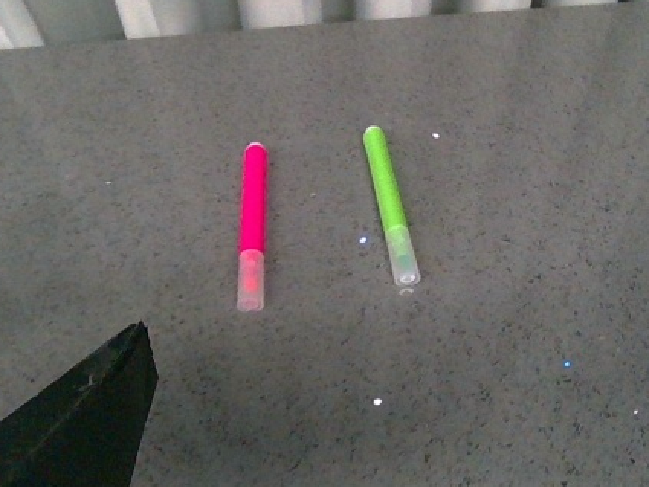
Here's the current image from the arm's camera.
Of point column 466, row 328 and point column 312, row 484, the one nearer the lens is point column 312, row 484.
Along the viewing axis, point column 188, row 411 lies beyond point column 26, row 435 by 246 millimetres.
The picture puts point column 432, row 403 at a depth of 316 millimetres.
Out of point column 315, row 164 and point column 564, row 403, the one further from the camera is point column 315, row 164.
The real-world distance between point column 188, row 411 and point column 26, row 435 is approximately 256 millimetres.
